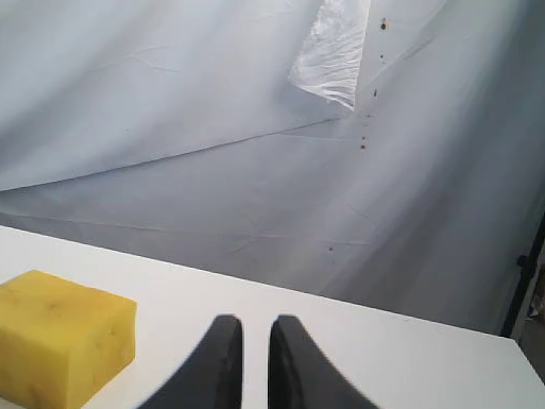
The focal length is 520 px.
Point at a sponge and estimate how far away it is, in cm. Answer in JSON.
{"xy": [41, 339], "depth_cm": 40.3}
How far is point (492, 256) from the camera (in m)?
1.255
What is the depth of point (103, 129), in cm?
116.8
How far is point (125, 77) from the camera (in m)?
1.126
